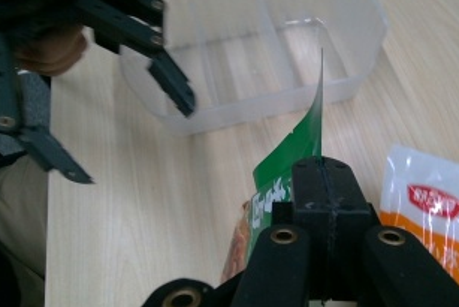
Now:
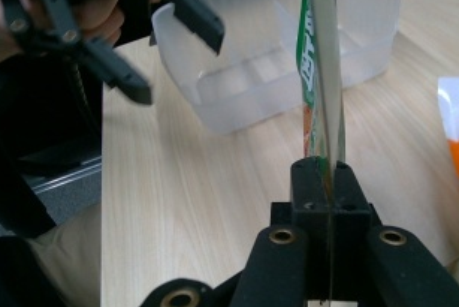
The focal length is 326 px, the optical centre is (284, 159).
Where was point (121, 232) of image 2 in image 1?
[68, 224]
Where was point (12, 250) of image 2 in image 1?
out of view
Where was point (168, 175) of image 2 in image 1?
[119, 169]
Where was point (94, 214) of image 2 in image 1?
[41, 174]
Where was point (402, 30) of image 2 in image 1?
[385, 46]
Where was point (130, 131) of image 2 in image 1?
[82, 102]
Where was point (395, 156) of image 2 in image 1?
hidden
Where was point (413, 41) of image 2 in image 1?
[390, 61]
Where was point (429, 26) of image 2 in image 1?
[411, 46]
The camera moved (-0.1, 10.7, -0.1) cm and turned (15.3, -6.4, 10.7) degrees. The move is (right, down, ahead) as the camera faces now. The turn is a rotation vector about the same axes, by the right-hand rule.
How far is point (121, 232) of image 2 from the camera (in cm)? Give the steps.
Match in image 1: (68, 224)
Lens distortion: small
With the camera's turn undone = (68, 224) rotated by (-15.3, 6.4, -10.7) degrees = (121, 353)
Parallax in y = 353 − 232 = 121 px
Pixels from centre = 353 − 159 = 194 px
Depth = (focal length × move down − pixels from centre × move ahead) / parallax = (326 × 10.7 − 194 × (-0.1)) / 121 = (3488.2 − (-19.4)) / 121 = 3507.6 / 121 = 29.0 cm
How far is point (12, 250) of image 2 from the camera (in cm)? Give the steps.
Match in image 1: out of view, so can't triangulate
Depth ≈ 38.0 cm
